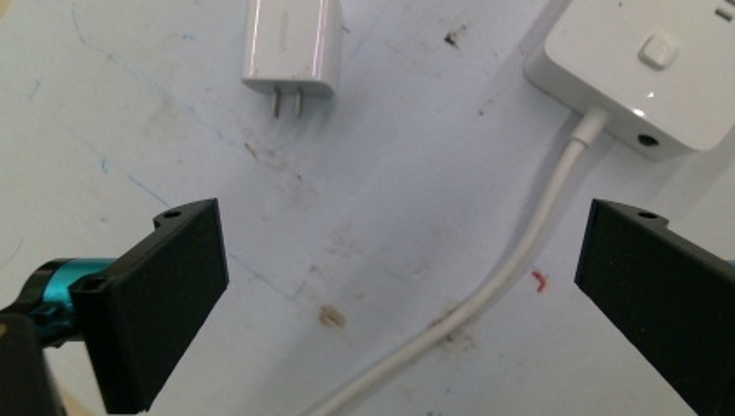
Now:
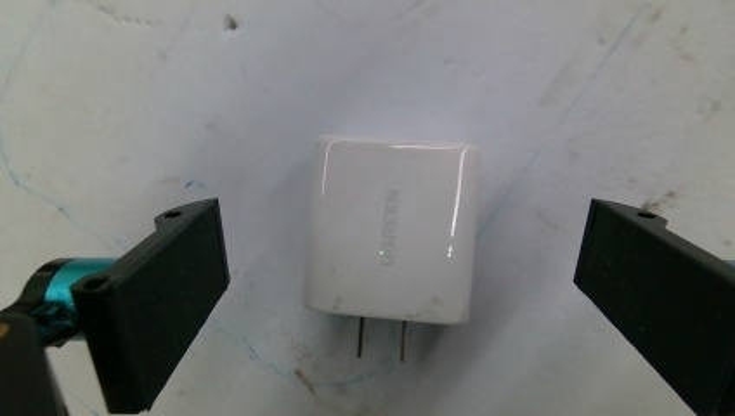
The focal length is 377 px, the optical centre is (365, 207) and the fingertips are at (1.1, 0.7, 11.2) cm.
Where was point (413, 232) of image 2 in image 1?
[296, 34]
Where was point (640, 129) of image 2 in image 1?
out of view
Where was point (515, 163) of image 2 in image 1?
[373, 14]
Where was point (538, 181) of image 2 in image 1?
[386, 23]
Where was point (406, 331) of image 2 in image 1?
[303, 99]
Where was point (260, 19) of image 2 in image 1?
out of view
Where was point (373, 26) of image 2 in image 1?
out of view
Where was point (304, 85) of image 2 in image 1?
out of view
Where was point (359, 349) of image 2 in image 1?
[276, 111]
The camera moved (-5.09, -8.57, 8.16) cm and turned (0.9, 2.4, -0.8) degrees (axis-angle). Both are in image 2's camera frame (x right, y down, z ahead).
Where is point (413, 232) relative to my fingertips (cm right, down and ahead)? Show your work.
Match in image 1: (296, 34)
Lens distortion: small
With the camera's turn undone = (296, 34) rotated by (-0.9, -2.4, 0.8) degrees = (282, 39)
Disparity in y = 39 − 232 = -193 px
Pixels from centre = 39 − 207 = -168 px
Depth = (focal length × move down − pixels from centre × move ahead) / disparity = (377 × (-8.57) − (-168) × 8.16) / (-193) = (-3230.89 − (-1370.88)) / (-193) = -1860.01 / (-193) = 9.6 cm
Right of the camera = (x − centre x) × depth / focal length = (413 − 365) × 9.6 / 377 = 1.2 cm
Down from the camera = (y − centre y) × depth / focal length = (232 − 207) × 9.6 / 377 = 0.6 cm
From the fingertips = (right, down, depth) − fingertips = (1.2, 0.6, 9.6) − (1.1, 0.7, 11.2) = (0.1, -0.1, -1.6) cm
Between the fingers? yes
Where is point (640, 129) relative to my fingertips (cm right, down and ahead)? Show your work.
Match in image 1: out of view, so can't triangulate
Depth by eye ≈ 11.8 cm
Right of the camera = (x − centre x) × depth / focal length = (640 − 365) × 11.8 / 377 = 8.6 cm
Down from the camera = (y − centre y) × depth / focal length = (129 − 207) × 11.8 / 377 = -2.4 cm
From the fingertips = (right, down, depth) − fingertips = (8.6, -2.4, 11.8) − (1.1, 0.7, 11.2) = (7.5, -3.1, 0.6) cm
Between the fingers? no
